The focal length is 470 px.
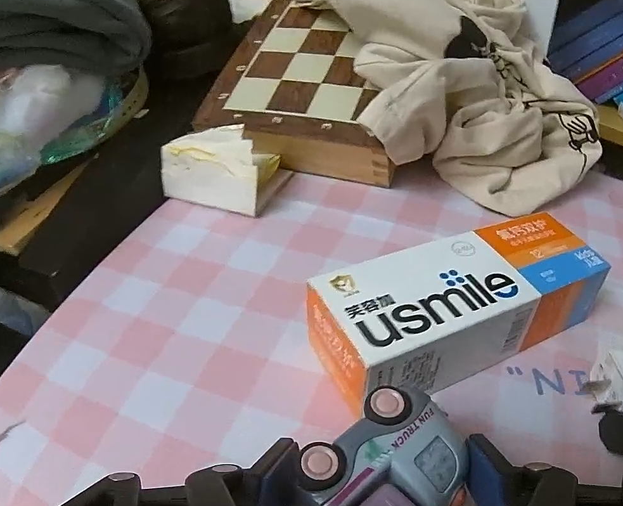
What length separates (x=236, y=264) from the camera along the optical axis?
0.886 ft

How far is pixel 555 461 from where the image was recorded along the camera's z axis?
166 mm

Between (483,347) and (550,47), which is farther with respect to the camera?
(550,47)

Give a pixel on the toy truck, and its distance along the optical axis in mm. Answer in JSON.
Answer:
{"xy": [383, 478], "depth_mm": 117}

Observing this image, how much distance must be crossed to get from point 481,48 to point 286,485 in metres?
0.303

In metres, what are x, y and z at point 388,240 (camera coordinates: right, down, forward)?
(0.046, -0.008, 0.285)

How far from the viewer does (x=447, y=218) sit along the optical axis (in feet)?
1.000

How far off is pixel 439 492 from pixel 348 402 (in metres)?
0.080

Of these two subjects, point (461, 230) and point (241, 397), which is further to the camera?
point (461, 230)

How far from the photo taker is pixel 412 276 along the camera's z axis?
198 mm

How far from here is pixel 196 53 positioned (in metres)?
0.362

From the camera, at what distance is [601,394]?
17.9cm

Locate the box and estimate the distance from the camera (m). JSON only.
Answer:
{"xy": [446, 306], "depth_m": 0.185}

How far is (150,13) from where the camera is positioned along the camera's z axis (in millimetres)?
340

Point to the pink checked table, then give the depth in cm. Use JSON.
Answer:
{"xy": [142, 326], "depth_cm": 23.4}

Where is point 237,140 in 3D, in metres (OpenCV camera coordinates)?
(-0.048, -0.072, 0.295)

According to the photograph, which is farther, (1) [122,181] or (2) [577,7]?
(2) [577,7]

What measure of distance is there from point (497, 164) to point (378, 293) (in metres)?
0.191

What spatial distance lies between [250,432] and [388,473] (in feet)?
0.273

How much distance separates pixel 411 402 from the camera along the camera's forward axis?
0.133 meters
